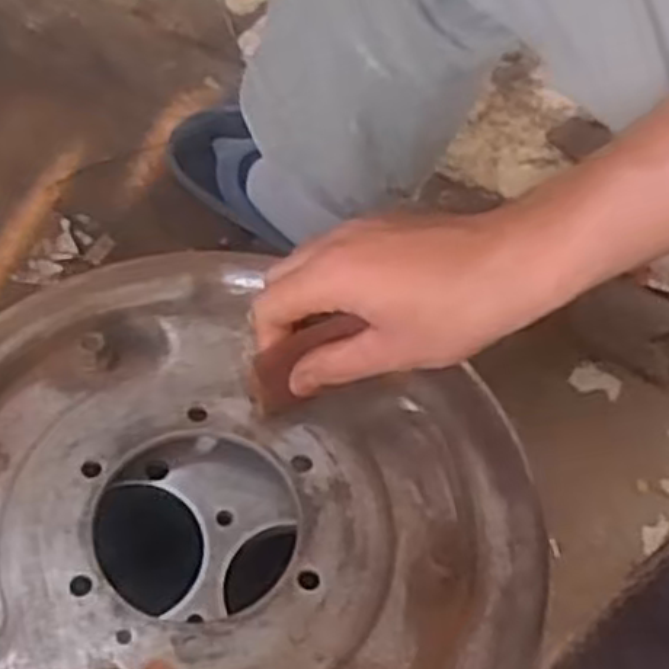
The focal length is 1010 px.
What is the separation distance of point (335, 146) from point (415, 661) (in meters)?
0.356

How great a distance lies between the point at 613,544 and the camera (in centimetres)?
72.9

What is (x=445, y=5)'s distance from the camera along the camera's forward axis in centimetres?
52.9

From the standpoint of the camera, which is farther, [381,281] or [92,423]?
[92,423]

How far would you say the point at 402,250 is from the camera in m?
0.423

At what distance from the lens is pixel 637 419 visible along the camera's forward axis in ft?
2.577

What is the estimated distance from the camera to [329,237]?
441 mm

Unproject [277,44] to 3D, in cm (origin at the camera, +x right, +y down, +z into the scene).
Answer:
(-3.8, -19.0, 65.0)

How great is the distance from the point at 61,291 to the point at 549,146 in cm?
58.2

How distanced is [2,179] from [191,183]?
177mm

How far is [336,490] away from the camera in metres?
0.467

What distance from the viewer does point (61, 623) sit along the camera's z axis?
423 mm

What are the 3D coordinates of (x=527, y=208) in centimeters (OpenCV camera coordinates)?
(7.6, -5.1, 41.0)

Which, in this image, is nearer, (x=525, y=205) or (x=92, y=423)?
(x=525, y=205)

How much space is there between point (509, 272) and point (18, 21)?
2.556 ft

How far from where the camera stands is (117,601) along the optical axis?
1.409ft

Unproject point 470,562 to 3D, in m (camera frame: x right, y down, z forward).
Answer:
(0.057, 0.097, 0.440)

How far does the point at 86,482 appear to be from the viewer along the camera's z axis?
18.09 inches

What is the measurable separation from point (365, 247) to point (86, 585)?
18.9 centimetres

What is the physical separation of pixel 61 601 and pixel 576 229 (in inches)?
10.35
